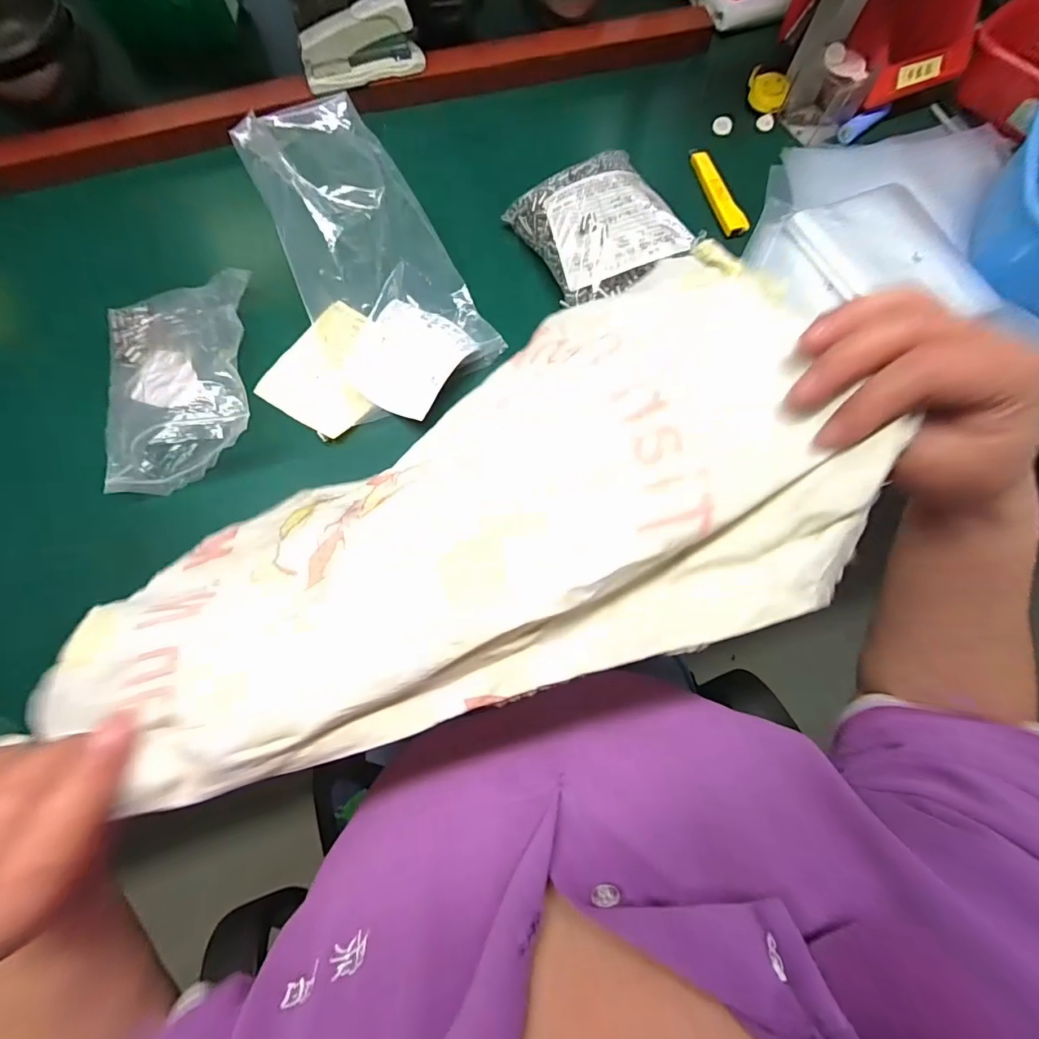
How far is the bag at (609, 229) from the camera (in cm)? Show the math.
Edge pixels: (557, 172), (639, 280)
Physical span ≈ 12.6 cm
Span in pixels = √((639 - 557)² + (280 - 172)²) = 136 px
Focal length ≈ 440 px
Distance from the camera = focal length · physical span / span in pixels = 440 · 12.6 / 136 = 40.8 cm
